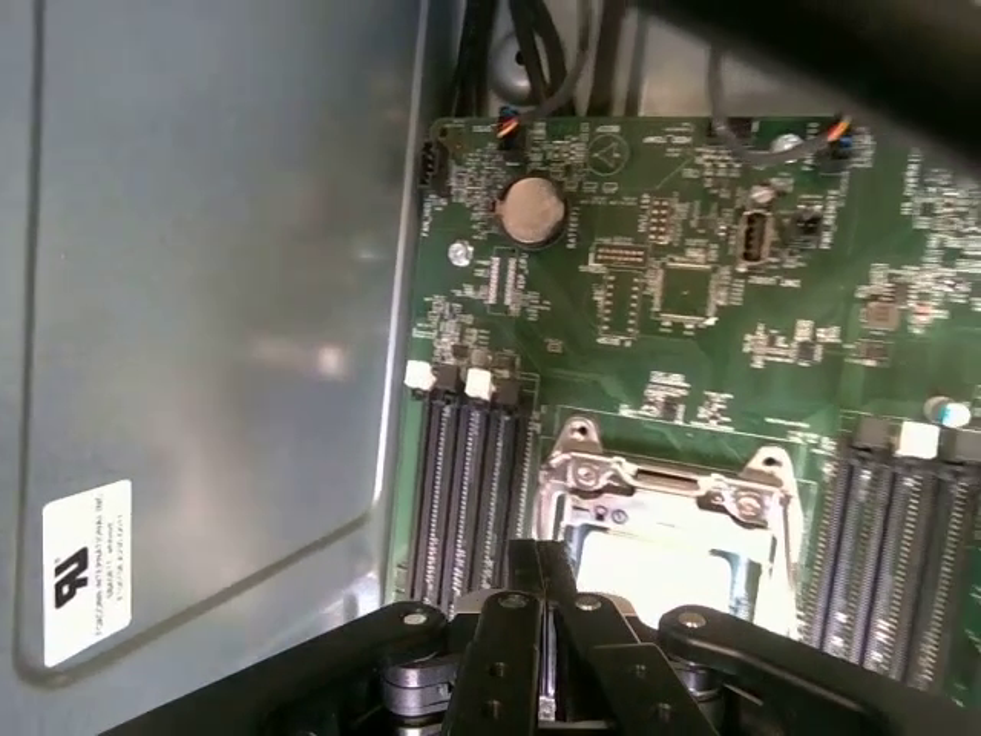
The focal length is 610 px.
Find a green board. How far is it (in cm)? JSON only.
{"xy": [690, 261], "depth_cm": 17.5}
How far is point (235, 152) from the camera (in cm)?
12.8
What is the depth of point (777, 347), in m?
0.169
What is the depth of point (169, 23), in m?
0.108
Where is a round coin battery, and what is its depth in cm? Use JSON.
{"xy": [532, 210], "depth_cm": 18.4}
